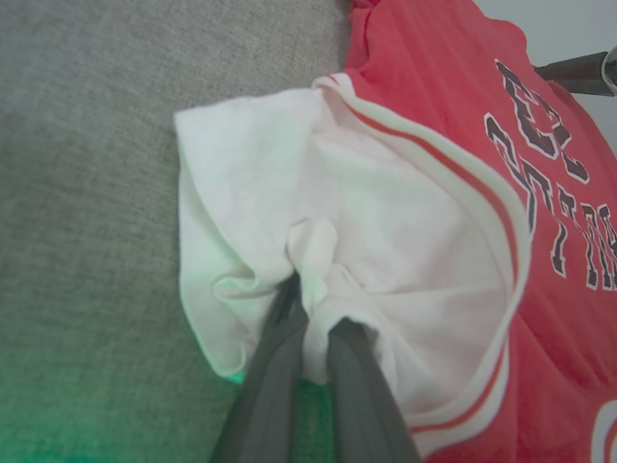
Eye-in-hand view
Input: Taking depth into account, what's the distance between point (295,76) and point (122,18)? (Unit: inches) Return JSON.
Output: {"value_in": 2.0}
Input: how far away is point (56,244) from the camera in this shot
(Unit: inches) Return JSON.
Output: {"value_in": 2.5}
Input: Could you estimate how far point (44,245) is from the camera? (Unit: inches) Return JSON.
Output: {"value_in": 2.5}
Input: Find the distance between point (122,18) and the camera. (Unit: inches) Return JSON.
Output: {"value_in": 3.2}
Input: What's the z-distance of point (152,428) from the camera? (Unit: inches) Return JSON.
Output: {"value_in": 2.5}
Input: Find the distance between point (138,312) and the camera. (Unit: inches) Return JSON.
Output: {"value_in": 2.6}
Input: Length of the straight line joining point (152,428) and point (44,245)? (Unit: inches) Return JSON.
Output: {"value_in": 1.7}
